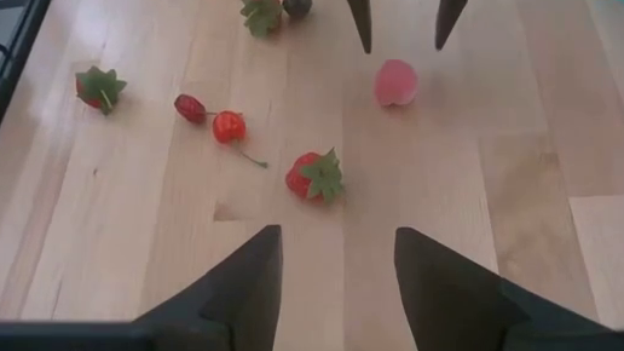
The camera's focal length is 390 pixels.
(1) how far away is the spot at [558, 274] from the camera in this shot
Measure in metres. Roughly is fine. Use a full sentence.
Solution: Seen from the camera, the spot at [558, 274] lies at a depth of 0.23 m.
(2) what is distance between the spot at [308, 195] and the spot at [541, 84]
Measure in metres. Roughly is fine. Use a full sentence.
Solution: The 3D distance between the spot at [308, 195] and the spot at [541, 84] comes to 0.19 m.
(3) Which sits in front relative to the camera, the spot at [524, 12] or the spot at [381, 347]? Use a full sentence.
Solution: Out of the spot at [524, 12] and the spot at [381, 347], closest to the camera is the spot at [381, 347].
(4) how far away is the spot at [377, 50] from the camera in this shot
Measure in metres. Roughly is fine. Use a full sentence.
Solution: From the lens, the spot at [377, 50] is about 0.32 m away.
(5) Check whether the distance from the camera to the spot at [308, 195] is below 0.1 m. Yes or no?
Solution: No
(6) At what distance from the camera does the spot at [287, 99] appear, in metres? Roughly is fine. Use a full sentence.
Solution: The estimated depth of the spot at [287, 99] from the camera is 0.32 m.
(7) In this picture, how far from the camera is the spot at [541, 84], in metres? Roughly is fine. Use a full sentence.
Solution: The depth of the spot at [541, 84] is 0.29 m.
